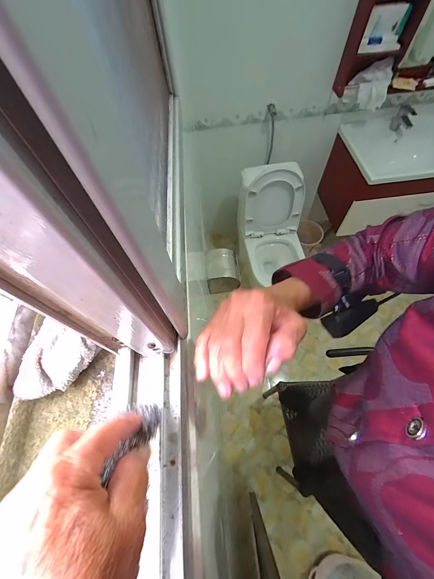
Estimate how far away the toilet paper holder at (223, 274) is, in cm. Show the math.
Edges: (222, 248), (222, 293)
Physical size ≈ 17.2 cm
Size in the image = 293 − 248 = 45 px
Focal length ≈ 240 px
Distance from the camera = focal length × physical size / size in the image = 240 × 17.2 / 45 = 91.7 cm
